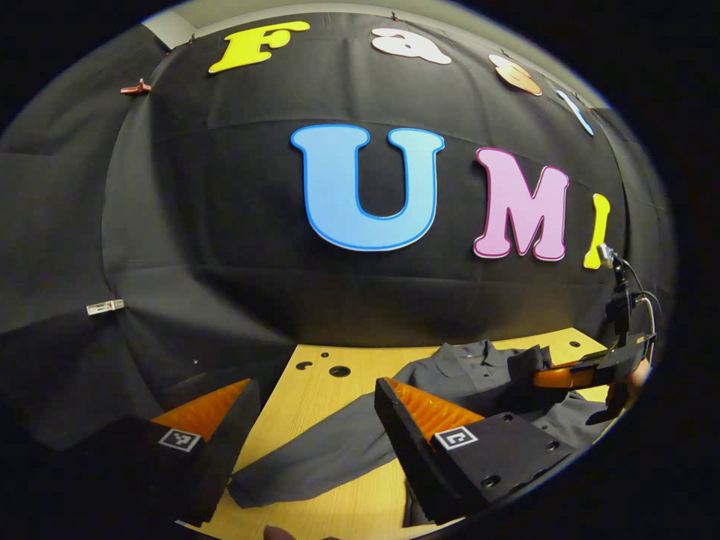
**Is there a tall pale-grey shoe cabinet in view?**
nope

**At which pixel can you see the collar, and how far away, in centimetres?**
(453, 358), 61.6 cm

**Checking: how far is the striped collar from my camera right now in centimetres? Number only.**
not in this picture

